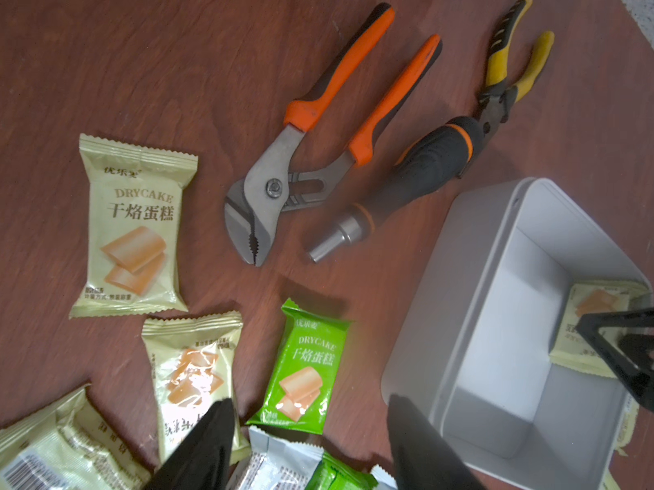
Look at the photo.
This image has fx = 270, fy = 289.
Looking through the camera, pixel (15,326) is about 13 cm away.
The distance of pixel (15,326) from pixel (122,257) is about 6 cm.
When pixel (122,257) and pixel (496,449) are compared by camera distance, the farther is pixel (496,449).
Pixel (272,252) sits 18 cm from the camera.
Relative to the camera, pixel (502,79) sits at a depth of 24 cm.
Pixel (475,203) appears at a camera distance of 22 cm.
The distance between the lens and pixel (406,196) is 19 cm.
The distance from pixel (272,252) to pixel (496,449) is 27 cm.
